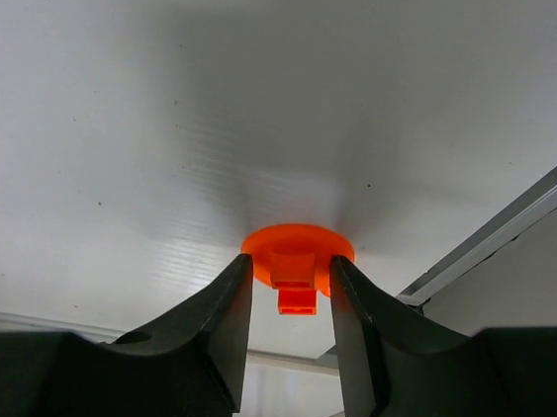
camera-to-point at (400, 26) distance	80 mm.
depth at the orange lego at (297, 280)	139 mm.
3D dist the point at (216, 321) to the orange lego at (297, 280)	57 mm.
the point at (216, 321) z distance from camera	85 mm.
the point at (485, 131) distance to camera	100 mm.
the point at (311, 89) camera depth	95 mm.
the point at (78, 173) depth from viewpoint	131 mm.
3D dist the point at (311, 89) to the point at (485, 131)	48 mm.
